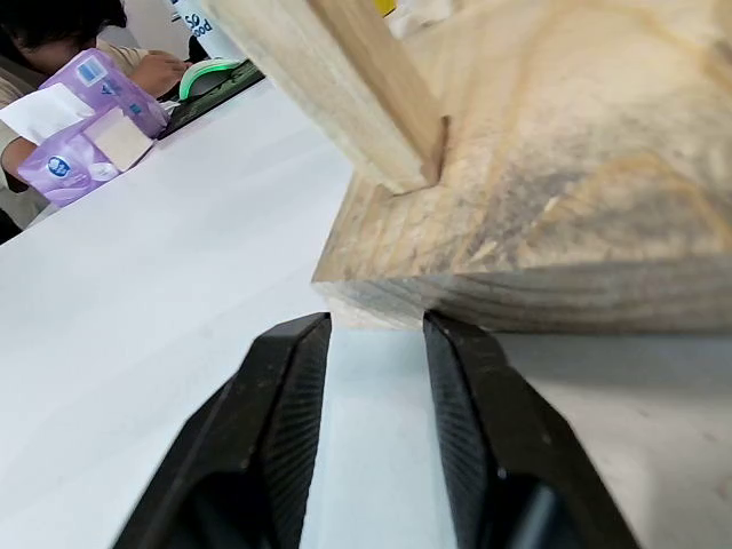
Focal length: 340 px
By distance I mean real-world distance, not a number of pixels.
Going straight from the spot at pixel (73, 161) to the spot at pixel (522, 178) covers 20.8 inches.
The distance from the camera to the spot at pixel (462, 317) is 3.7 inches.
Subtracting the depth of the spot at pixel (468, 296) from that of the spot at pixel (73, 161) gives 12.8 inches.
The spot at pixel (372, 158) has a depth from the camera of 4.0 inches.
